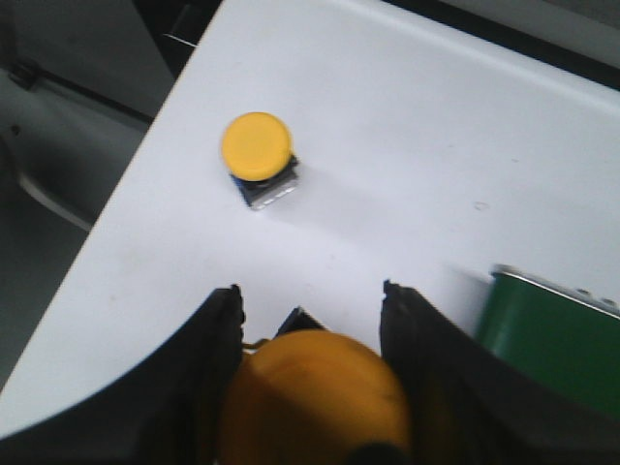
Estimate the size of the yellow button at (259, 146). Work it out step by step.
Actual span ≈ 3.6 cm
Edge pixels: (222, 146), (291, 146)
Span in pixels = 291 - 222 = 69 px
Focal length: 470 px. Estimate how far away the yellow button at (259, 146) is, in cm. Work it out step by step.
Distance = focal length · actual span / span in pixels = 470 · 3.6 / 69 = 24.5 cm
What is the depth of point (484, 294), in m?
0.308
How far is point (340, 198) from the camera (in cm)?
32.2
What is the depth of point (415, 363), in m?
0.101
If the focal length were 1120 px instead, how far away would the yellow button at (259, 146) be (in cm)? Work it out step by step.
Distance = focal length · actual span / span in pixels = 1120 · 3.6 / 69 = 58.4 cm
